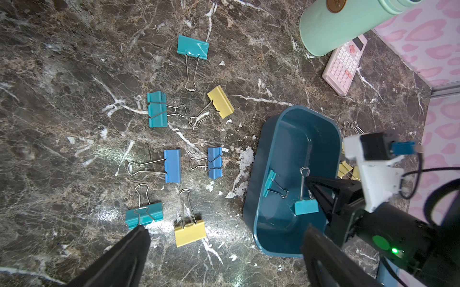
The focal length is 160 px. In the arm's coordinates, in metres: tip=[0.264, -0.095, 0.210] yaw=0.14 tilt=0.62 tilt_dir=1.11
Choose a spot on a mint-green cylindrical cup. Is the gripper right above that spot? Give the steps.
Mint-green cylindrical cup: at (328, 29)
Going straight down, the gripper lands at: (182, 177)
Offset right in the image ≈ 0.268 m
Offset up in the image ≈ 0.264 m
Image right, in the arm's axes = (cos(yaw), sin(yaw)) = (cos(0.14), sin(0.14)) = (0.990, 0.140)
Image up, in the arm's axes = (-sin(yaw), cos(yaw)) = (-0.140, 0.990)
Move = offset right × image right + offset up × image up = 0.268 × (0.990, 0.140) + 0.264 × (-0.140, 0.990) = (0.228, 0.299) m
New position = tip + move = (0.264, -0.095) + (0.228, 0.299) = (0.492, 0.204) m
Length of the move = √(0.228² + 0.299²) = 0.376 m
Lined up (within 0.02 m)? 0.376 ≥ 0.02, so no
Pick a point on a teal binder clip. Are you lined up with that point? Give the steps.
Teal binder clip: at (142, 215)
Going straight down, the gripper lands at: (182, 177)
Offset right in the image ≈ -0.059 m
Offset up in the image ≈ -0.046 m
Image right, in the arm's axes = (cos(yaw), sin(yaw)) = (cos(0.14), sin(0.14)) = (0.990, 0.140)
Image up, in the arm's axes = (-sin(yaw), cos(yaw)) = (-0.140, 0.990)
Move = offset right × image right + offset up × image up = -0.059 × (0.990, 0.140) + (-0.046) × (-0.140, 0.990) = (-0.052, -0.054) m
New position = tip + move = (0.264, -0.095) + (-0.052, -0.054) = (0.212, -0.149) m
Length of the move = √((-0.052)² + (-0.054)²) = 0.075 m
Lined up (within 0.02 m)? 0.075 ≥ 0.02, so no
